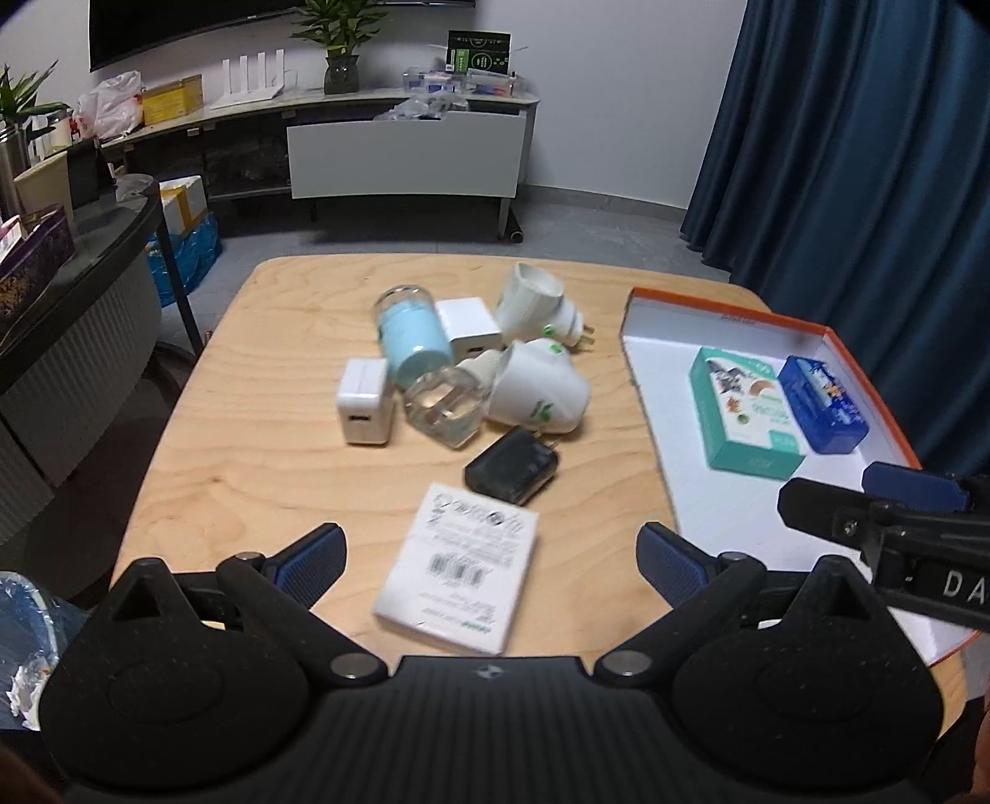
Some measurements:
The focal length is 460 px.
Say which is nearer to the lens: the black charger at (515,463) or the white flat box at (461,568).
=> the white flat box
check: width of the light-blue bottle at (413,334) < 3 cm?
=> no
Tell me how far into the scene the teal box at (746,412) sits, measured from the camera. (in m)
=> approx. 0.283 m
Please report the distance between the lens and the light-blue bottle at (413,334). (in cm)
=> approx. 28.8 cm
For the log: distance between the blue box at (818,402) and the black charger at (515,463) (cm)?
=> approx. 26.0 cm
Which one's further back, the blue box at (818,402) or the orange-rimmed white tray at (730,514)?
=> the blue box
